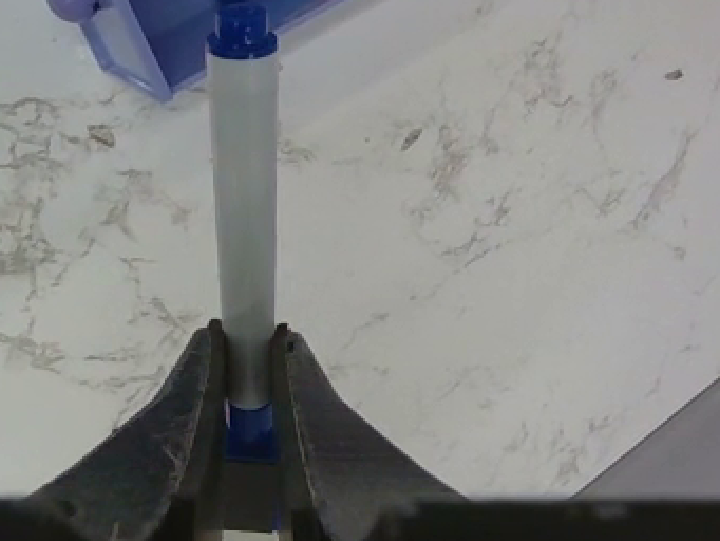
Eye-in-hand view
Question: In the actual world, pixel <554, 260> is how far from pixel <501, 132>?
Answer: 9cm

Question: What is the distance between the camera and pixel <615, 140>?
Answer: 47cm

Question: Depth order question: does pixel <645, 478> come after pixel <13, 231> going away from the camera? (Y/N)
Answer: Y

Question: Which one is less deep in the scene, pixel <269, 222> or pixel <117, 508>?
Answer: pixel <117, 508>

